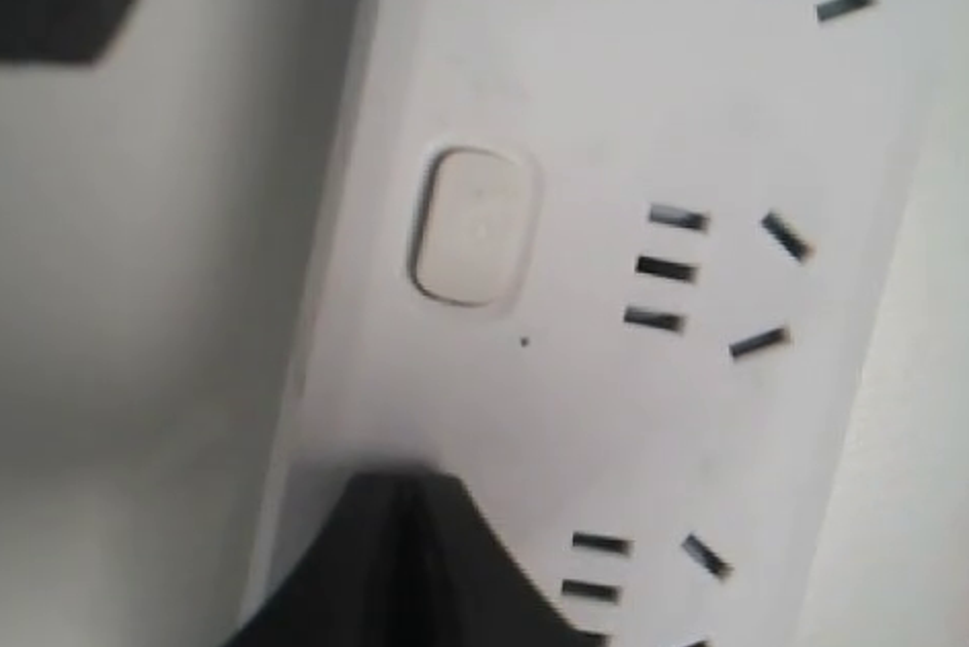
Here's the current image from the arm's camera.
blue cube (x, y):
no blue cube visible
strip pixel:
(618, 120)
